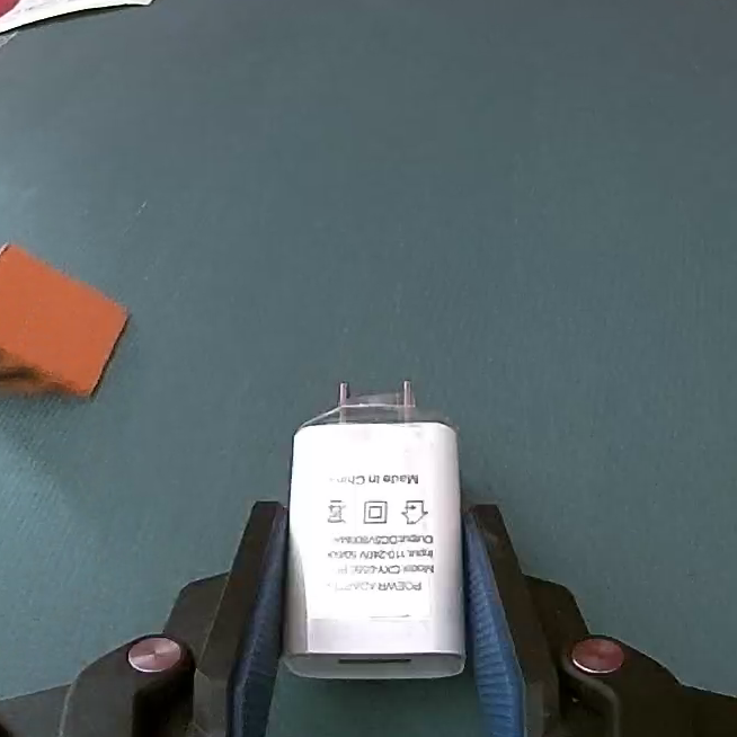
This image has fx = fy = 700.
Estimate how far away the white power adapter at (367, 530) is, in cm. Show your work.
Actual span ≈ 2.7 cm
Edge pixels: (289, 530), (462, 530)
Apparent span = 462 − 289 = 173 px
Depth = focal length × actual span / apparent span = 700 × 2.7 / 173 = 10.9 cm
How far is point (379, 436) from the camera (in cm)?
11.5
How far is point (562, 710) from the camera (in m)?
0.071
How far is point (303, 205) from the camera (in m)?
0.204
